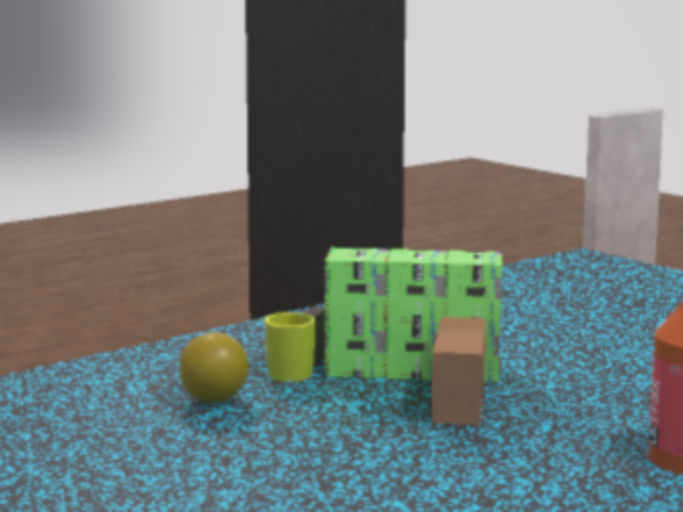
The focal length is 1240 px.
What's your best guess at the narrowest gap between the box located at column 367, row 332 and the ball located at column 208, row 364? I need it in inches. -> about 3.4in
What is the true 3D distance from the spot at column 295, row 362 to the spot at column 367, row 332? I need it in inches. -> about 2.9in
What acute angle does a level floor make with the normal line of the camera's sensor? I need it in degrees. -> about 14°
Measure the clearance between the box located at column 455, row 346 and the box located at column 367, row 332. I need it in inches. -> about 0.3in
